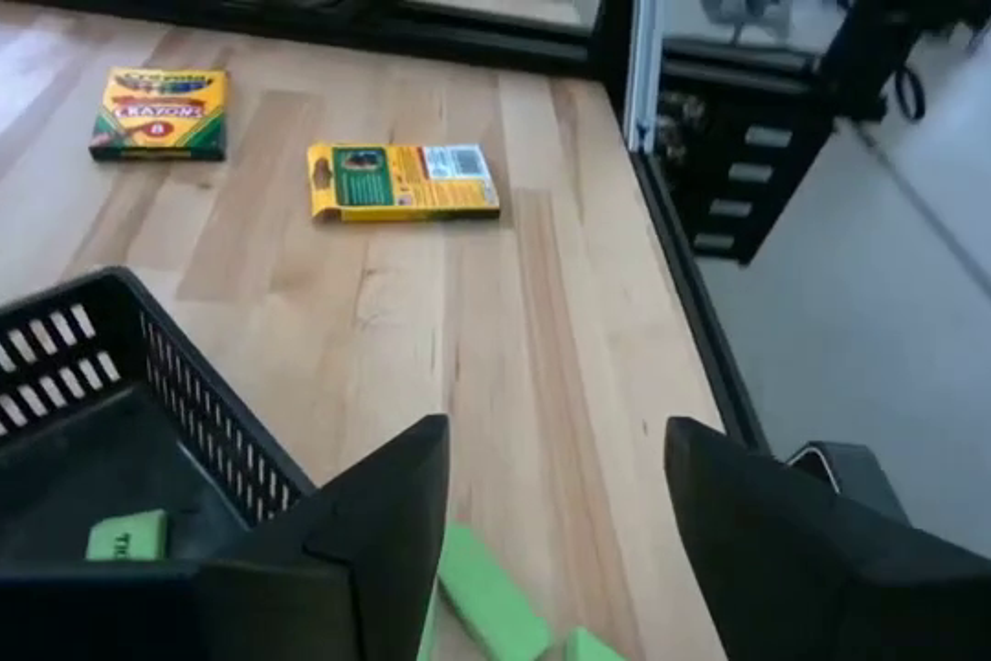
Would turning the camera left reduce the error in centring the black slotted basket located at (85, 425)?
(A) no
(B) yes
B
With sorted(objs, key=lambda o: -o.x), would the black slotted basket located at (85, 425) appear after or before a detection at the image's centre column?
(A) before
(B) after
B
